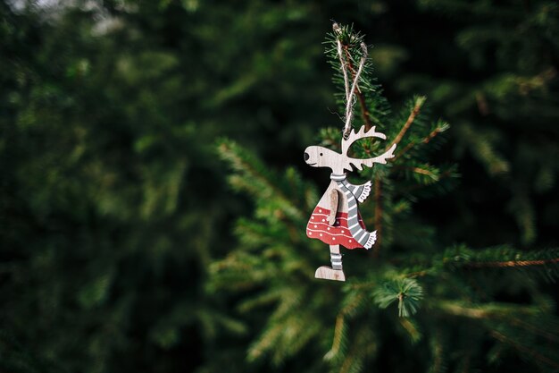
Question: How big is the ornament hanging string along its longest side in centimetres? A rough figure will do.
Answer: 7

Question: How big is the wooden reindeer ornament along its longest side in centimetres? A rough figure will do.
Answer: 10

Question: How far does the camera sit from the striped scarf in centimetres? A rough figure will do.
Answer: 29

